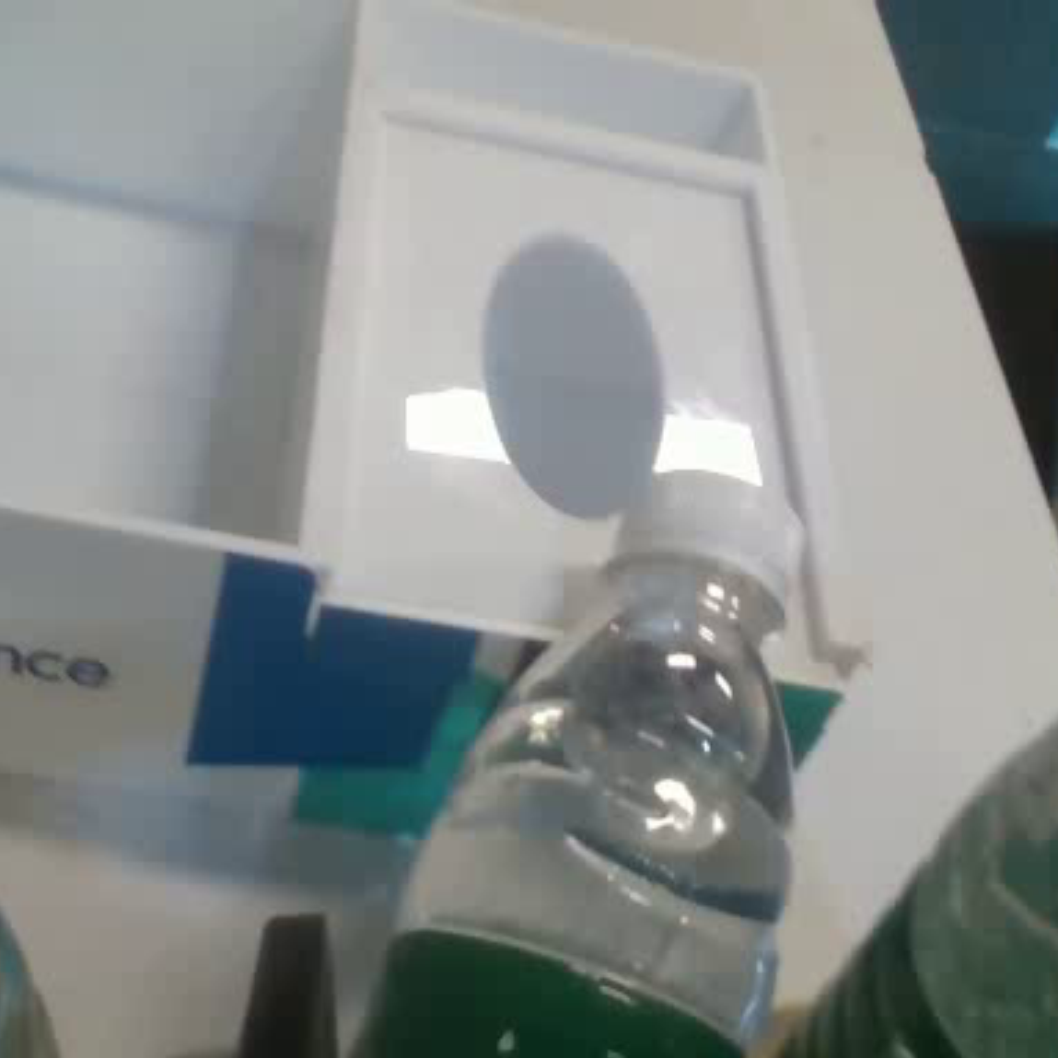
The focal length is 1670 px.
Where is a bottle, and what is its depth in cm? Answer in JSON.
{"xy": [573, 995], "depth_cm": 23.5}
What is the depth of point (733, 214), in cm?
39.8
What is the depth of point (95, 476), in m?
0.399
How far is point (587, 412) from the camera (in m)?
0.345
